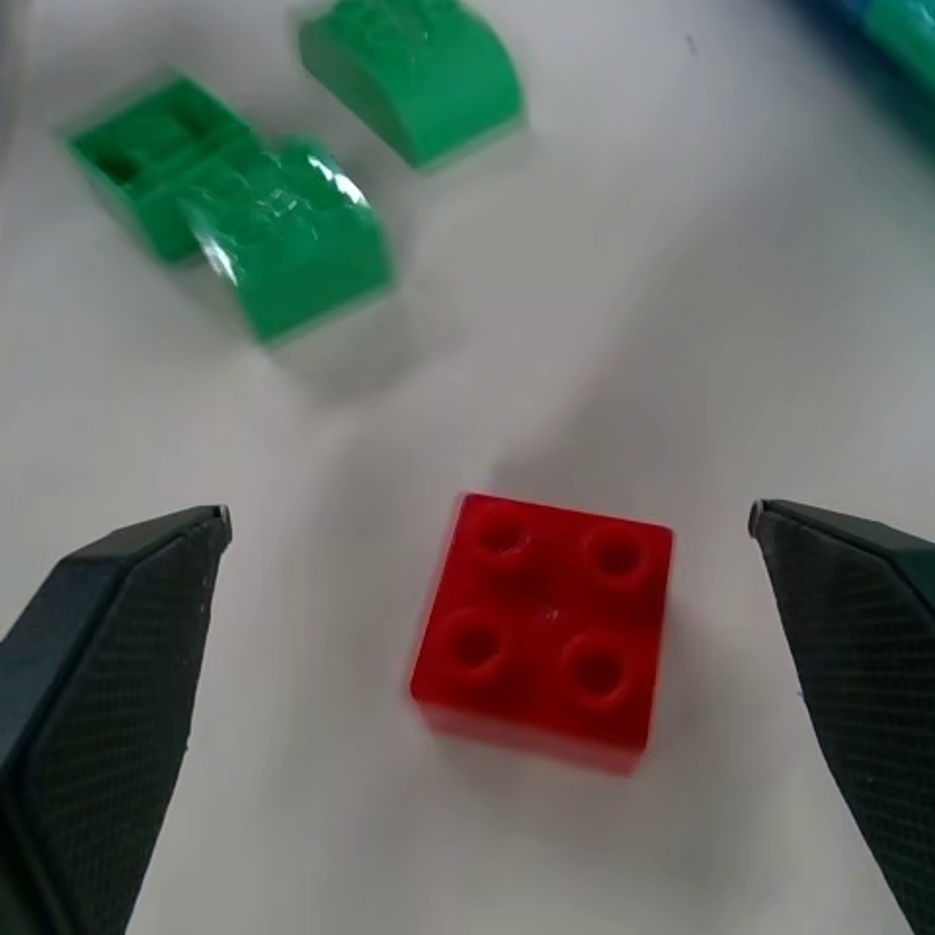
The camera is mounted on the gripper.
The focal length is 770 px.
Planning a pinch grasp on the red block @ 551,623: how wide is it? No need to be exact. 30 mm.
Give me the range from the camera to the red block @ 551,623. No need to be exact. 101 mm.
